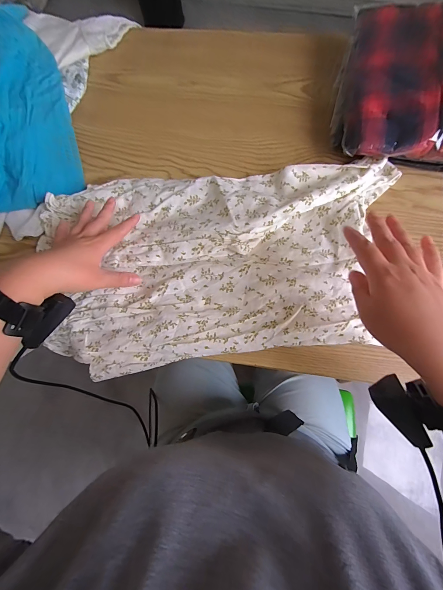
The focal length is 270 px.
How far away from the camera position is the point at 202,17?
202.5cm

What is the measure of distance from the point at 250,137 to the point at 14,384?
1140 mm

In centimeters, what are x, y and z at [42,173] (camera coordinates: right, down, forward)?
(-27.9, -18.9, 44.4)

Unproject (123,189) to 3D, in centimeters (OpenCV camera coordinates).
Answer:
(-14.9, -15.8, 42.6)

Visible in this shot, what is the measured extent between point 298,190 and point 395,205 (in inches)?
5.85

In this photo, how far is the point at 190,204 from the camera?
0.405 metres

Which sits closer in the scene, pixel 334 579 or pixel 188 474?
pixel 334 579

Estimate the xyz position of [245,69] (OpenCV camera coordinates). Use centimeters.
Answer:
(4.4, -40.0, 50.2)

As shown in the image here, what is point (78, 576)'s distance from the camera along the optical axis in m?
0.151

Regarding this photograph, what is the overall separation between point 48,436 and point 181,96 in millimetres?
1254

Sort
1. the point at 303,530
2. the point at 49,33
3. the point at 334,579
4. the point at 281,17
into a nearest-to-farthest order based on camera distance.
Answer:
the point at 334,579 < the point at 303,530 < the point at 49,33 < the point at 281,17

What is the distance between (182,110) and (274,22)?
7.712 feet

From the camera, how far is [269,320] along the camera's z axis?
0.349 m

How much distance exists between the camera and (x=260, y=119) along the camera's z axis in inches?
18.49

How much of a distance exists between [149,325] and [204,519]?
8.93 inches

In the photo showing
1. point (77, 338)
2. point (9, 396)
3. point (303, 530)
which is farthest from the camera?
point (9, 396)

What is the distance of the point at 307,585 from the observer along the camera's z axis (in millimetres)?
148

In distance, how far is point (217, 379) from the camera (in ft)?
1.746

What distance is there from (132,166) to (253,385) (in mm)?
506

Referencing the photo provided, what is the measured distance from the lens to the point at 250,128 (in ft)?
1.528

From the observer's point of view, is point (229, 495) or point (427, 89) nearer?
point (229, 495)

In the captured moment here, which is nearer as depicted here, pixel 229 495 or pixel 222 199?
pixel 229 495

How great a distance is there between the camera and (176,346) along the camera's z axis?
0.347m
